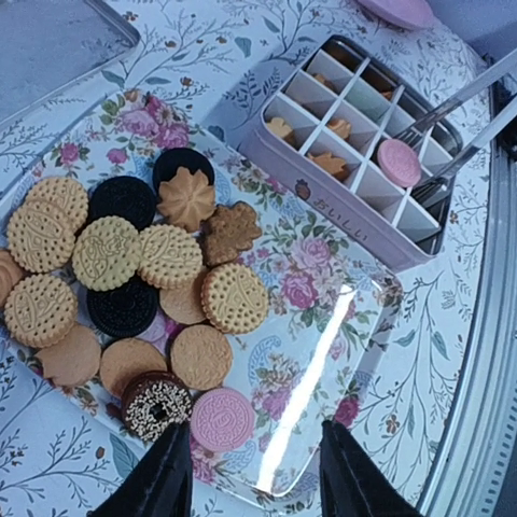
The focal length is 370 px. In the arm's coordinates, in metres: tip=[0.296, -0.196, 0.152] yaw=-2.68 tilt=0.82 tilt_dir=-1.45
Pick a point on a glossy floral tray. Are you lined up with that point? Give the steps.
Glossy floral tray: pixel (323, 324)
Going straight down, the gripper lands at: (186, 402)
Offset right in the picture ≈ 0.108 m
Offset up in the picture ≈ 0.055 m
Picture right, in the arm's axes = (cos(yaw), sin(yaw)) = (cos(-2.68), sin(-2.68)) = (-0.895, -0.445)
Picture up, in the arm's axes = (-sin(yaw), cos(yaw)) = (0.445, -0.895)
Move = offset right × picture right + offset up × picture up = 0.108 × (-0.895, -0.445) + 0.055 × (0.445, -0.895) = (-0.072, -0.097) m
New position = tip + move = (0.296, -0.196) + (-0.072, -0.097) = (0.224, -0.293) m
Distance to move = √((-0.072)² + (-0.097)²) = 0.121 m
Lined up (within 0.02 m)? 0.121 ≥ 0.02, so no
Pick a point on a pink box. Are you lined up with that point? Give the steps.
Pink box: pixel (346, 206)
Going straight down, the gripper lands at: (186, 402)
Offset right in the picture ≈ 0.109 m
Offset up in the picture ≈ 0.137 m
Picture right, in the arm's axes = (cos(yaw), sin(yaw)) = (cos(-2.68), sin(-2.68)) = (-0.895, -0.445)
Picture up, in the arm's axes = (-sin(yaw), cos(yaw)) = (0.445, -0.895)
Move = offset right × picture right + offset up × picture up = 0.109 × (-0.895, -0.445) + 0.137 × (0.445, -0.895) = (-0.037, -0.171) m
New position = tip + move = (0.296, -0.196) + (-0.037, -0.171) = (0.259, -0.367) m
Distance to move = √((-0.037)² + (-0.171)²) = 0.175 m
Lined up (within 0.02 m)? 0.175 ≥ 0.02, so no
